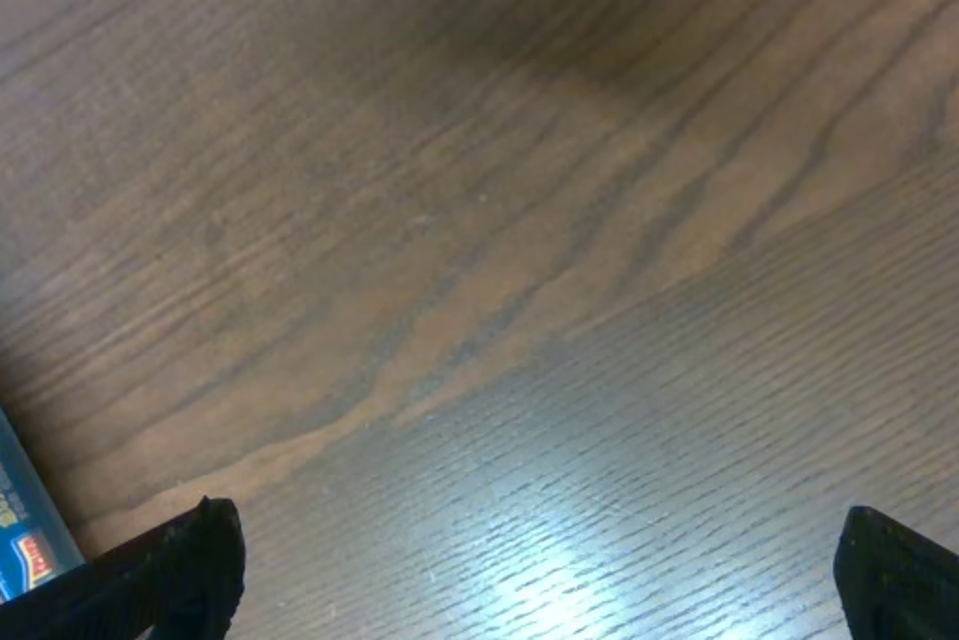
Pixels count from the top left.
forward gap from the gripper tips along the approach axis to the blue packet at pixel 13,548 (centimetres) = 11
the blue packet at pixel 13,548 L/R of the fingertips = left
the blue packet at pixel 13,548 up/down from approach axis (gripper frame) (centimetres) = 11 down
